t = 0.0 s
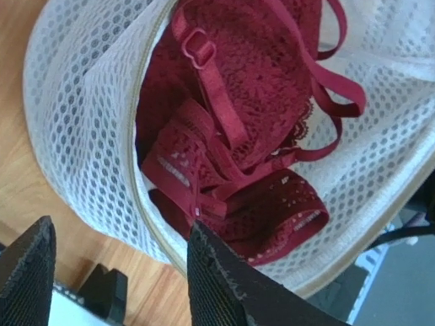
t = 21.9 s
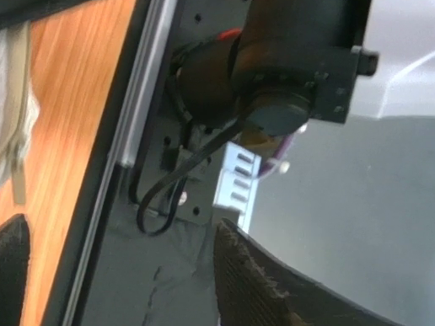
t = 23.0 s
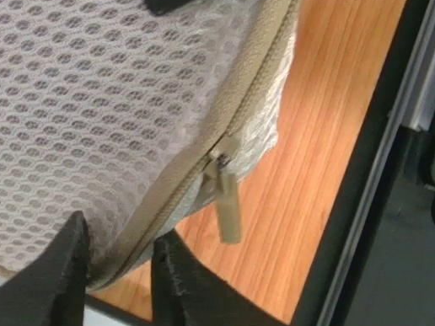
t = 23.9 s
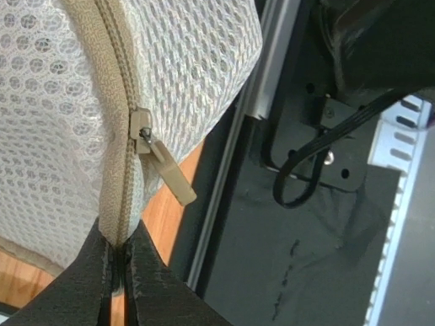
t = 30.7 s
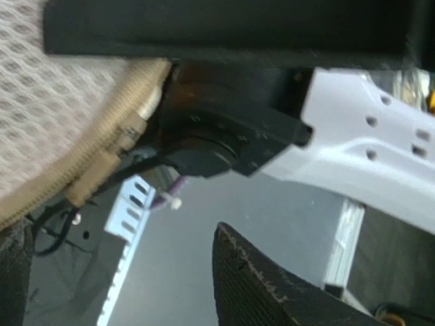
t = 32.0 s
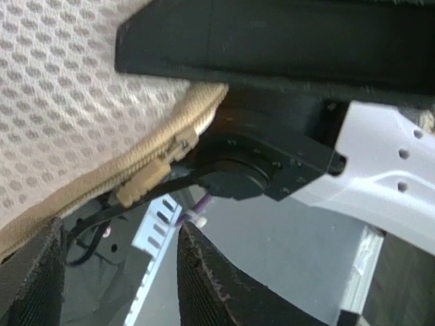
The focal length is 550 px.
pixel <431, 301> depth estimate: 429 cm
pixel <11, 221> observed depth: 15 cm
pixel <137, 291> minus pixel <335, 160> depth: 11 cm
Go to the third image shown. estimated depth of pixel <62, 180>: 13 cm
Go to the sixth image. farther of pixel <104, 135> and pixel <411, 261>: pixel <411, 261>
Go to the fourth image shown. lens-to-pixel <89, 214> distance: 14 cm
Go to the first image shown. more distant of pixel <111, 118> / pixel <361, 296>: pixel <361, 296>
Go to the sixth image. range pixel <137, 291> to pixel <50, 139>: 29 cm
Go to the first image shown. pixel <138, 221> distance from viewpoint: 20 cm
